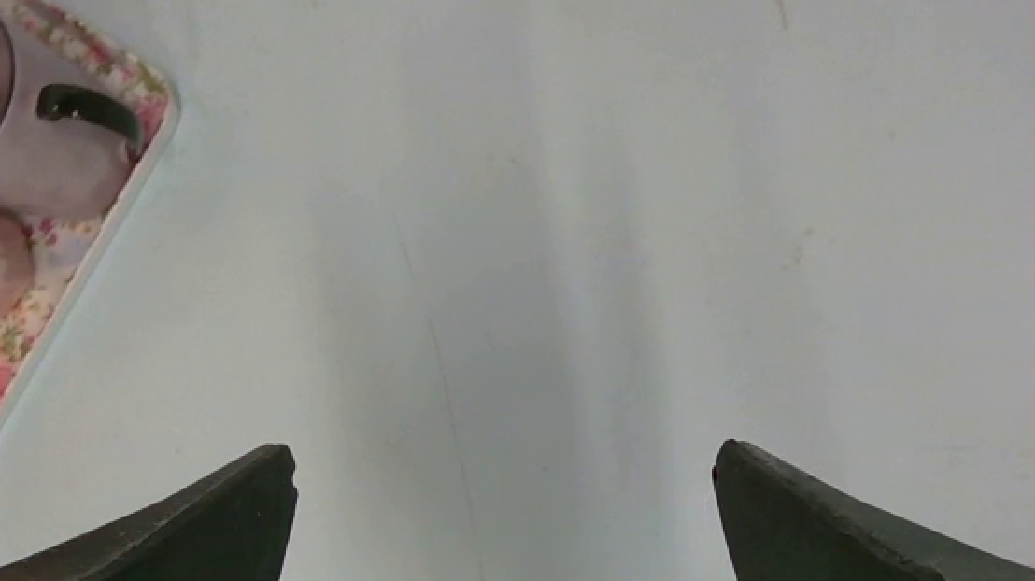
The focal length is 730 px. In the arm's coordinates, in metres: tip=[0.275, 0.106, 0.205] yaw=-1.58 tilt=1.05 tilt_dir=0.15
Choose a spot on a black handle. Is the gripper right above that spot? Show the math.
Black handle: pixel (62, 101)
Where the gripper would land: (625, 470)
Error right in the image: about -0.238 m
Error up in the image: about 0.168 m
Image right, in the arm's axes = (cos(yaw), sin(yaw)) = (cos(-1.58), sin(-1.58)) = (-0.009, -1.000)
Image up, in the arm's axes = (-sin(yaw), cos(yaw)) = (1.000, -0.009)
Move = error right * image right + error up * image up = -0.238 * (-0.009, -1.000) + 0.168 * (1.000, -0.009) = (0.170, 0.236) m
New position = tip + move = (0.275, 0.106) + (0.170, 0.236) = (0.445, 0.342) m
Length of the move = sqrt(0.170^2 + 0.236^2) = 0.291 m
Lined up (within 0.02 m)? 0.291 >= 0.02, so no
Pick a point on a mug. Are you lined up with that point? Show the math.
Mug: pixel (8, 129)
Where the gripper would land: (625, 470)
Error right in the image: about -0.258 m
Error up in the image: about 0.154 m
Image right, in the arm's axes = (cos(yaw), sin(yaw)) = (cos(-1.58), sin(-1.58)) = (-0.009, -1.000)
Image up, in the arm's axes = (-sin(yaw), cos(yaw)) = (1.000, -0.009)
Move = error right * image right + error up * image up = -0.258 * (-0.009, -1.000) + 0.154 * (1.000, -0.009) = (0.156, 0.257) m
New position = tip + move = (0.275, 0.106) + (0.156, 0.257) = (0.431, 0.363) m
Length of the move = sqrt(0.156^2 + 0.257^2) = 0.301 m
Lined up (within 0.02 m)? 0.301 >= 0.02, so no
